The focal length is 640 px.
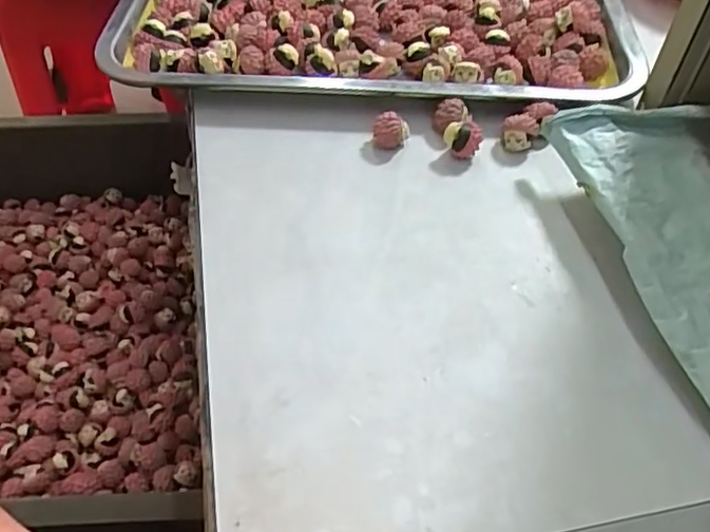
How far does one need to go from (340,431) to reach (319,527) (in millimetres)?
39

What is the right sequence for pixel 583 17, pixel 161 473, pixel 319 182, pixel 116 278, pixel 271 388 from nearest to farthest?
1. pixel 271 388
2. pixel 319 182
3. pixel 583 17
4. pixel 161 473
5. pixel 116 278

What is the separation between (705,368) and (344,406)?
15.2 cm

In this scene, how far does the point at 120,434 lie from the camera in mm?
544

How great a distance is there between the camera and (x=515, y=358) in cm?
29.3

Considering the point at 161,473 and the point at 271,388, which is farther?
the point at 161,473

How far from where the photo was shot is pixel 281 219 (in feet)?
1.138

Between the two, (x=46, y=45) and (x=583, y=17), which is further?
(x=46, y=45)

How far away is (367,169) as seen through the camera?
14.61 inches

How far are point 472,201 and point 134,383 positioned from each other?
36.3 cm

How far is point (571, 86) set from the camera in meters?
0.390

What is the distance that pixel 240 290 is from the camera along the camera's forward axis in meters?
0.316

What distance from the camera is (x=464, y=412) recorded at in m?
0.277

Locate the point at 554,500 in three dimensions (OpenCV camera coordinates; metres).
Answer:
(0.078, 0.091, 0.255)

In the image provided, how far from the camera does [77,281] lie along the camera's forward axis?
2.122 ft

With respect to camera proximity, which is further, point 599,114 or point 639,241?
point 599,114

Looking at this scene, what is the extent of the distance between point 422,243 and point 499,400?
93mm

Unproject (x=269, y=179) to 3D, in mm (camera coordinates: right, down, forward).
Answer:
(-50, -50, 366)

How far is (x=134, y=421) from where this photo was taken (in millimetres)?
549

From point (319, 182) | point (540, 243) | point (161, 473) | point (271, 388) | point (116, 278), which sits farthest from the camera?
point (116, 278)

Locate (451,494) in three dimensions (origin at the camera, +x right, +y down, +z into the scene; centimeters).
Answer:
(3.8, 8.9, 25.6)

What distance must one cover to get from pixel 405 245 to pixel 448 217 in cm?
3.0

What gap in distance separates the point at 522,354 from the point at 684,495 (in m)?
0.081
